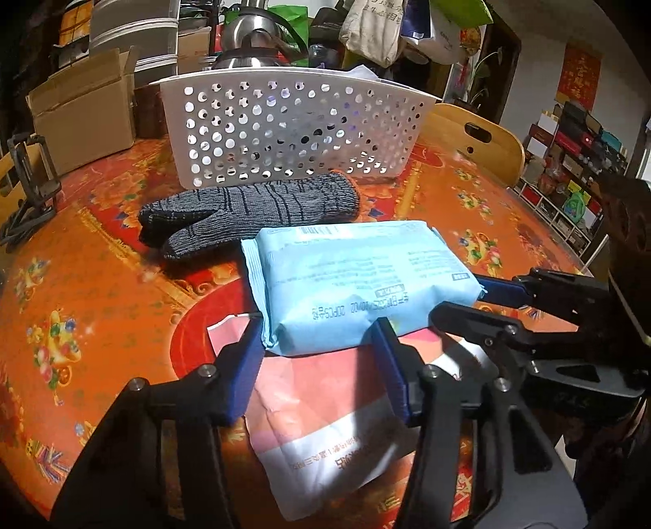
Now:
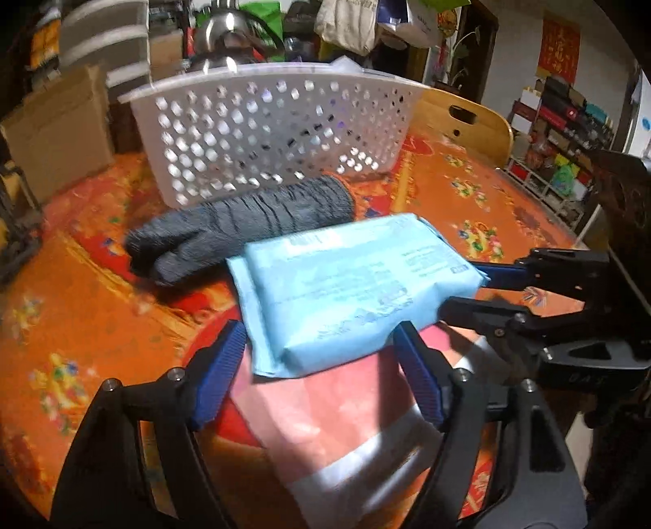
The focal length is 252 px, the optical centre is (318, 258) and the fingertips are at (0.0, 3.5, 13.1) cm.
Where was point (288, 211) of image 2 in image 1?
[297, 200]
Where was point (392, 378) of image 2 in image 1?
[373, 370]
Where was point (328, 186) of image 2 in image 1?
[336, 182]
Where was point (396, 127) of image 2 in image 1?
[406, 134]
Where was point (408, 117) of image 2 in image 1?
[419, 127]
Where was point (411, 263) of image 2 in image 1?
[414, 263]
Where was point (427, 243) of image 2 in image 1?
[434, 248]
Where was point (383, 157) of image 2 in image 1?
[392, 163]
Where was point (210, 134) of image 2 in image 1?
[230, 123]
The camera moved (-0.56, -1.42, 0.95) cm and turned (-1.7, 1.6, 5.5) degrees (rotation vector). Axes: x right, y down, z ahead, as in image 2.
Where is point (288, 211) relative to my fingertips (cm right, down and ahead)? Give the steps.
In image 1: (297, 200)
Lens distortion: too large to triangulate
Estimated depth ≈ 17.1 cm
Right of the camera = (x - centre x) × depth / focal length = (288 - 318) × 17.1 / 252 = -2.0 cm
Down from the camera = (y - centre y) × depth / focal length = (211 - 258) × 17.1 / 252 = -3.2 cm
From the fingertips = (right, down, depth) - fingertips = (-2.0, -3.2, 17.1) - (0.0, 3.5, 13.1) = (-2.0, -6.7, 4.0) cm
Between the fingers? no
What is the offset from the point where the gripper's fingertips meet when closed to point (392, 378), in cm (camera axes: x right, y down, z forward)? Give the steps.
In image 1: (373, 370)
Lens distortion: too large to triangulate
Estimated depth ≈ 11.1 cm
Right of the camera ≈ 3.7 cm
Down from the camera ≈ 5.9 cm
From the fingertips = (right, down, depth) - fingertips = (3.7, 5.9, 11.1) - (0.0, 3.5, 13.1) = (3.7, 2.4, -2.0) cm
Between the fingers? no
